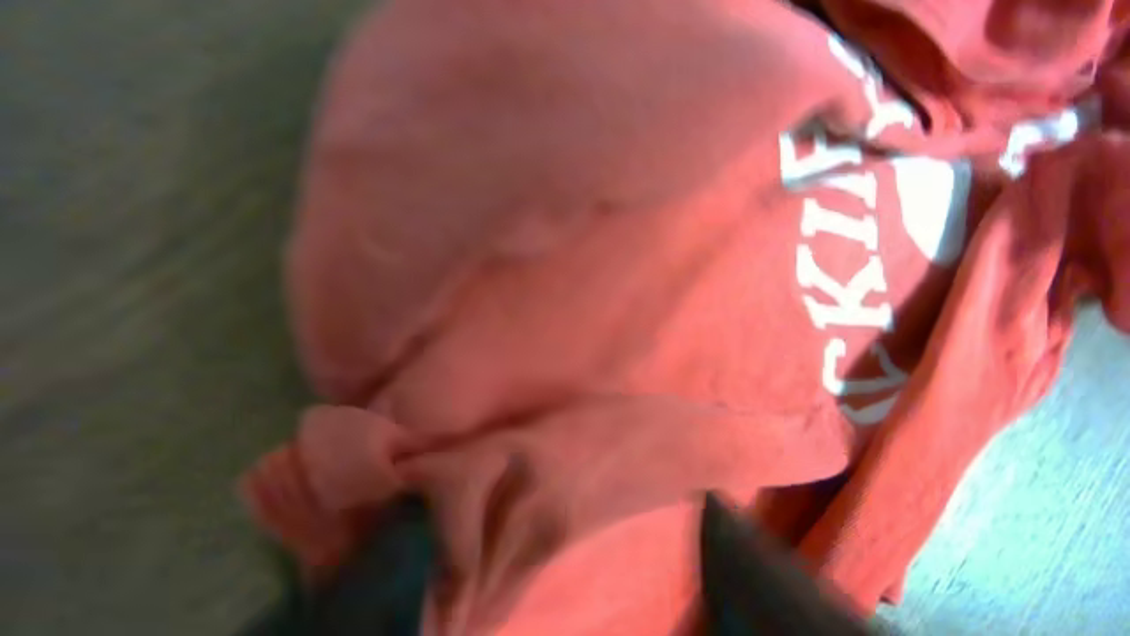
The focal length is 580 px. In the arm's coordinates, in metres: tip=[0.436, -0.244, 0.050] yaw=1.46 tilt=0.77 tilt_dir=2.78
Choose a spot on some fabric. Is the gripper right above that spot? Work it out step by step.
Fabric: at (677, 280)
Where the gripper would land: (543, 517)
Error right in the image: about 0.032 m
Error up in the image: about 0.053 m
Image right, in the arm's axes = (cos(yaw), sin(yaw)) = (cos(1.46), sin(1.46)) = (0.111, 0.994)
Image up, in the arm's axes = (-sin(yaw), cos(yaw)) = (-0.994, 0.111)
Move = error right * image right + error up * image up = 0.032 * (0.111, 0.994) + 0.053 * (-0.994, 0.111) = (-0.049, 0.038) m
Target = tip + move = (0.436, -0.244) + (-0.049, 0.038) = (0.387, -0.206) m
Length of the move = sqrt((-0.049)^2 + 0.038^2) = 0.062 m
Lined up (within 0.02 m)? 0.062 >= 0.02, so no
